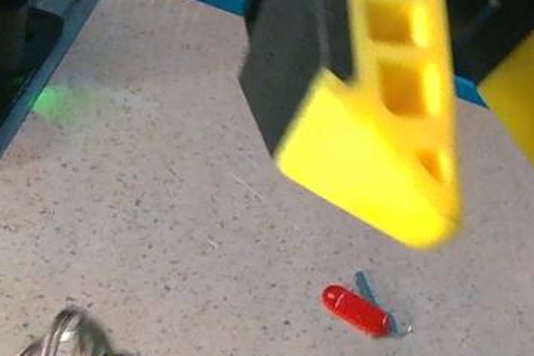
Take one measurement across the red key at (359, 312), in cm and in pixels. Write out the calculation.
Real size ~ 4.9 cm
Edge pixels: (323, 291), (389, 330)
Size in pixels = sqrt((389 - 323)**2 + (330 - 291)**2) = 77 px
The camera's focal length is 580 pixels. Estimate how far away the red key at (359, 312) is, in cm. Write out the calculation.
Distance = focal length * real size / size in pixels = 580 * 4.9 / 77 = 36.9 cm
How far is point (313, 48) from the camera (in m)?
0.103
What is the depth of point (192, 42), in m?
0.542
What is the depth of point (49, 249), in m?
0.324
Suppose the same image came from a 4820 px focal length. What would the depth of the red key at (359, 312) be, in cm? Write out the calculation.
Distance = focal length * real size / size in pixels = 4820 * 4.9 / 77 = 306.7 cm
